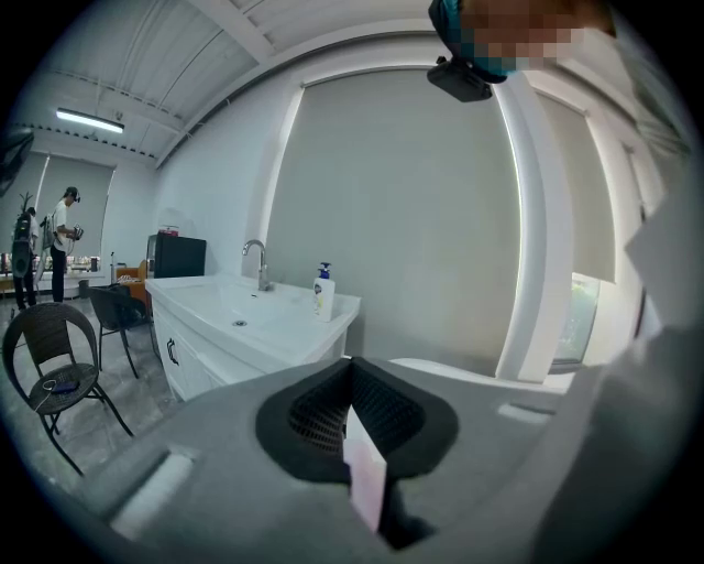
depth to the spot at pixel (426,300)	76.5 cm.
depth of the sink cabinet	67.0 cm.
